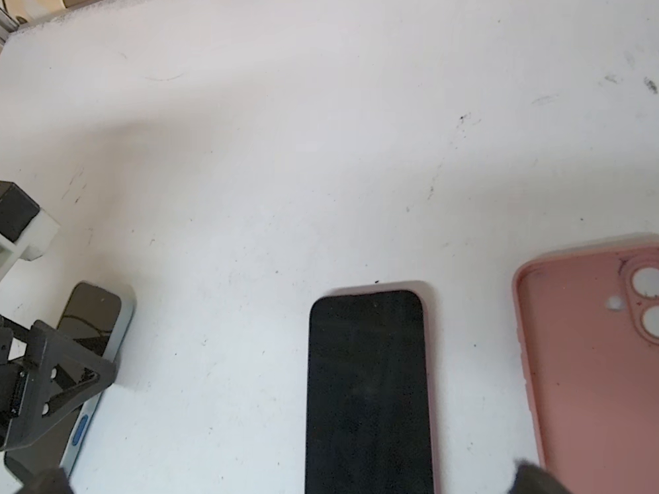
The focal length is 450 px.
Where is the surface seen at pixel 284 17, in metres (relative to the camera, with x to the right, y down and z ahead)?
(-0.044, -0.198, 0.407)

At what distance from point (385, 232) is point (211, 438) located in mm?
168

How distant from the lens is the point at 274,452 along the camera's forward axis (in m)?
0.265

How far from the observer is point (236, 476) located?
0.269 meters

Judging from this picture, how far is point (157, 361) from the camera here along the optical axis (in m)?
0.322

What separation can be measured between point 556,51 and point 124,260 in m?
0.352

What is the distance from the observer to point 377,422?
0.245 m

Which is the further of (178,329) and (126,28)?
(126,28)

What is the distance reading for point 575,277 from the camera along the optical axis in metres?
0.239

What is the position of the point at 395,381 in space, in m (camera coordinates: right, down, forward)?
(0.035, 0.069, 0.249)

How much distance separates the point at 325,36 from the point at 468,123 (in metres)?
0.154

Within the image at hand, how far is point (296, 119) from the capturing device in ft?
1.164

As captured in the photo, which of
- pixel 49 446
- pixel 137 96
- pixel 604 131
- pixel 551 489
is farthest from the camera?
pixel 137 96

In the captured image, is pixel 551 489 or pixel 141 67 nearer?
pixel 551 489

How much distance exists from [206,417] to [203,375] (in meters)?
0.026

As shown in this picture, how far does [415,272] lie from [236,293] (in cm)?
12.7

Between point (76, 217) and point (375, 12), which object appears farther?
point (76, 217)

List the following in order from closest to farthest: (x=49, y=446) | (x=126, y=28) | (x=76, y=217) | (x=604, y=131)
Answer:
(x=604, y=131), (x=49, y=446), (x=76, y=217), (x=126, y=28)

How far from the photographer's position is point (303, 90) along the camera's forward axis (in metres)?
0.363

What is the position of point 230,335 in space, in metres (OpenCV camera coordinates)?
(-0.070, 0.058, 0.305)

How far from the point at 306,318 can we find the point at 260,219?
8.5 cm

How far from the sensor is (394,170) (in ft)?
0.996

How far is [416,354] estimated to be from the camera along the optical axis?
0.251m
